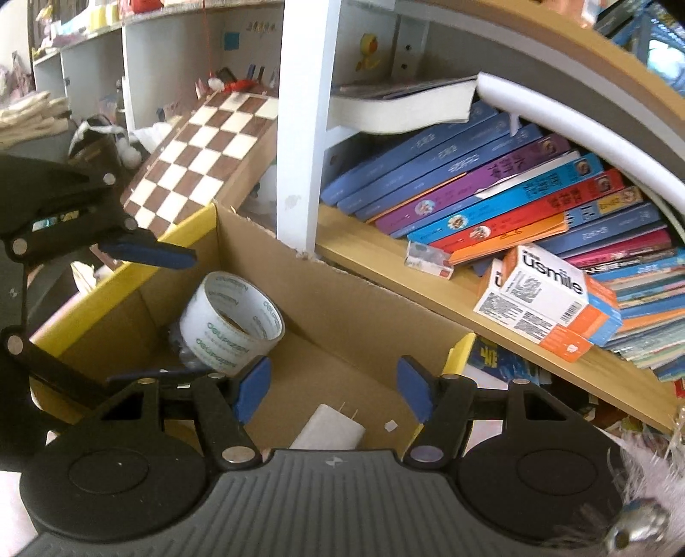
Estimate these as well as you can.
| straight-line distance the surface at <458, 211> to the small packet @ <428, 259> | 2.5 inches |
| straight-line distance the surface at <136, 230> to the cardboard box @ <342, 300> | 6.1 inches |
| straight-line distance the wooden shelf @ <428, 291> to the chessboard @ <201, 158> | 11.4 inches |
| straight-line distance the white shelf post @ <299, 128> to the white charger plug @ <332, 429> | 9.7 inches |
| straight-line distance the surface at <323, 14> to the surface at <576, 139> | 7.6 inches |
